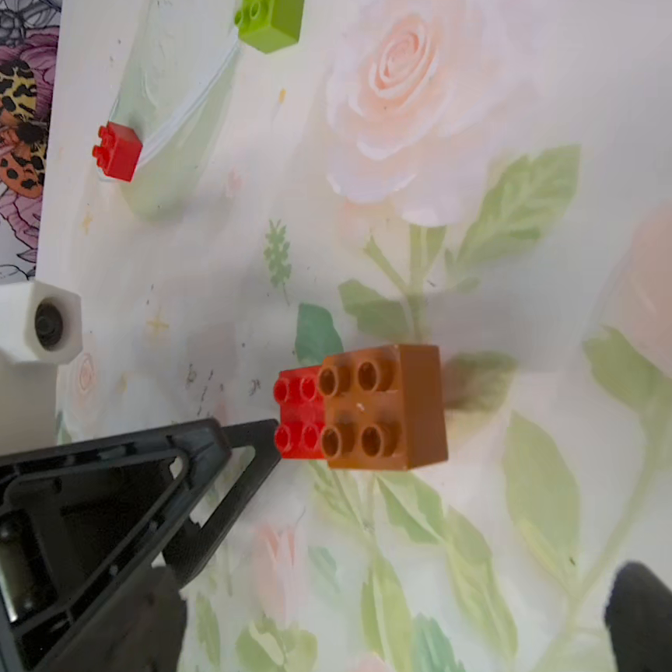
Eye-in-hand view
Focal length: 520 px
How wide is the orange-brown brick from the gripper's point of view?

Roughly 0.044m

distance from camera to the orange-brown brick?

Roughly 0.179m

